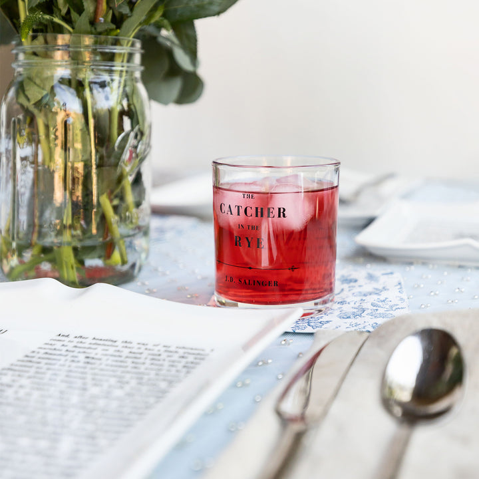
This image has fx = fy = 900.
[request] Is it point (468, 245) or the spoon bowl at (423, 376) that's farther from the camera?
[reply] point (468, 245)
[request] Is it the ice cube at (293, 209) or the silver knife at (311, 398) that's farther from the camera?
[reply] ice cube
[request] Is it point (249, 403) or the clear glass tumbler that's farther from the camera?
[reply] clear glass tumbler
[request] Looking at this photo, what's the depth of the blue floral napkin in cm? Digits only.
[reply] 60.5
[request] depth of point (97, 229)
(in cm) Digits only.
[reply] 61.9
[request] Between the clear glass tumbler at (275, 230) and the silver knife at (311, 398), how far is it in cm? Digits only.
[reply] 14.5
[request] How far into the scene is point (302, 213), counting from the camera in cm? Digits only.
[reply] 56.3
